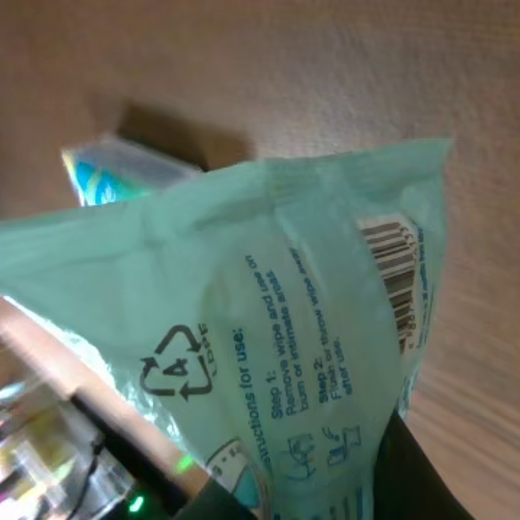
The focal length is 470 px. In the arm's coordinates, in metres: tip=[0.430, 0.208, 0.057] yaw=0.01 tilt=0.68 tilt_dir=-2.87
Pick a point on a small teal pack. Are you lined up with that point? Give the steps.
Small teal pack: pixel (237, 286)
Where the gripper would land, going straight down: (461, 280)
Offset right in the picture ≈ -0.006 m
Offset up in the picture ≈ 0.042 m
Picture right, in the arm's axes = (cos(yaw), sin(yaw)) = (cos(0.01), sin(0.01)) = (1.000, 0.010)
Picture up, in the arm's axes = (-sin(yaw), cos(yaw)) = (-0.010, 1.000)
Move = offset right · picture right + offset up · picture up = -0.006 · (1.000, 0.010) + 0.042 · (-0.010, 1.000) = (-0.006, 0.042) m
New position = tip + move = (0.430, 0.208) + (-0.006, 0.042) = (0.424, 0.250) m
Length of the move = √((-0.006)² + 0.042²) = 0.042 m
Lined up (within 0.02 m)? 0.042 ≥ 0.02, so no
